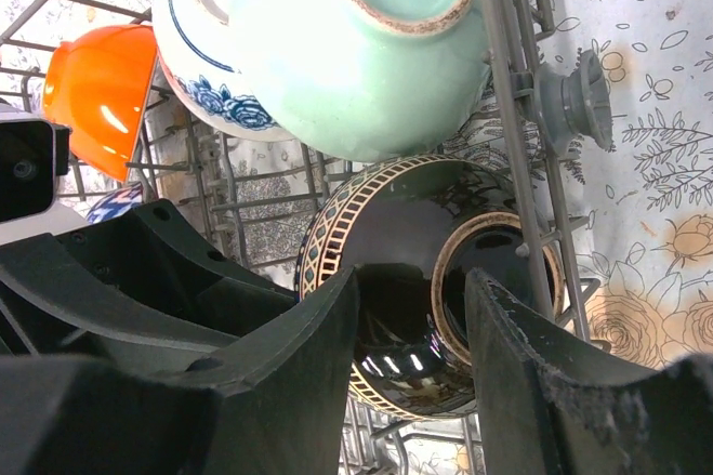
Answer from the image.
[request] If you kept only the pixel columns with index below width / 2, would the orange bowl at pixel (101, 66) still be visible?
[reply] yes
[request] If the camera had to dodge the orange bowl at pixel (101, 66), which way should it dodge, left or right?
[reply] right
